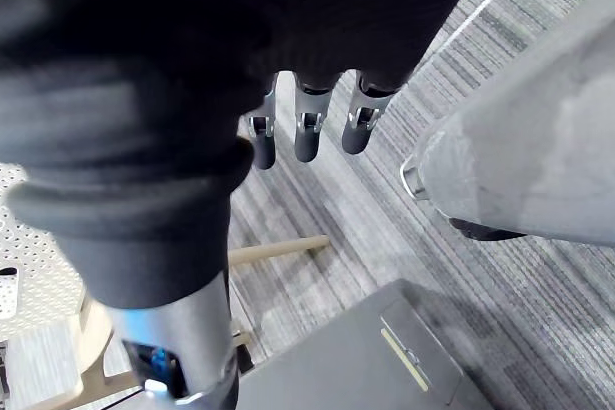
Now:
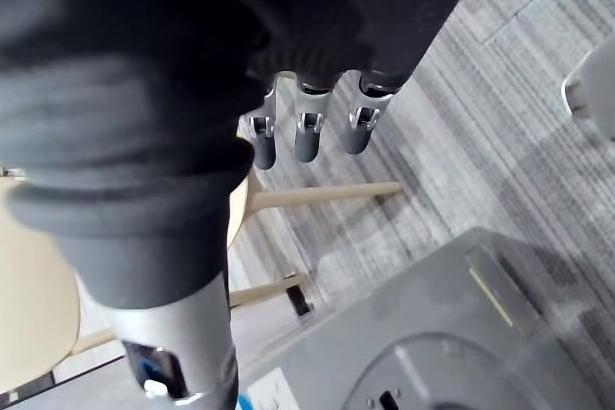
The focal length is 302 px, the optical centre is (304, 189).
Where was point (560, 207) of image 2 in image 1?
[469, 258]
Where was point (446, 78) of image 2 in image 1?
hidden
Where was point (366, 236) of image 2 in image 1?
[303, 290]
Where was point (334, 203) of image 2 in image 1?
[272, 258]
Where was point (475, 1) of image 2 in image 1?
hidden
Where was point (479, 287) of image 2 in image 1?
[393, 350]
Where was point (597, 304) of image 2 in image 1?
[519, 357]
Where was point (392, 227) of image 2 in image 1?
[325, 280]
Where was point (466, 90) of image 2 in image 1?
[375, 148]
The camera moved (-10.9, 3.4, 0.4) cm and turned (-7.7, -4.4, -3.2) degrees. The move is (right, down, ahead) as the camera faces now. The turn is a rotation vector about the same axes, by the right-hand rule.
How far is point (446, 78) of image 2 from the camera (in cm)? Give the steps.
Same point in image 1: hidden, so can't triangulate
Depth by eye: about 57.5 cm
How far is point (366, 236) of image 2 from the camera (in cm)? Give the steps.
Same point in image 1: (303, 290)
Lens distortion: small
Without the rotation = (303, 290) rotated by (7.7, 4.4, 3.2) degrees = (322, 247)
Disparity in x = 322 - 366 = -44 px
Pixels from centre = 322 - 304 = 18 px
Depth = (focal length * move right - pixels from centre * move ahead) / disparity = (302 * (-10.9) - 18 * 0.4) / (-44) = (-3291.8 - 7.2) / (-44) = -3299 / (-44) = 75.0 cm
